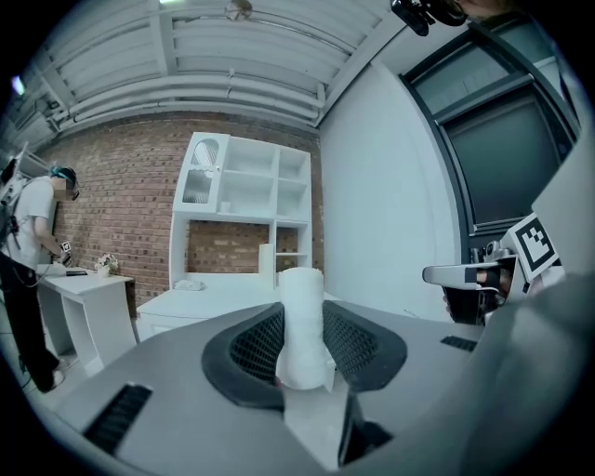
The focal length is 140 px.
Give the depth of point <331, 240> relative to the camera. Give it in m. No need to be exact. Estimated at 1.4 metres.
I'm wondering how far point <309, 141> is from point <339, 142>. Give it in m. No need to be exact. Just about 0.5 metres.
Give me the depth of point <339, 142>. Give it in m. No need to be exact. Its depth is about 1.3 metres.
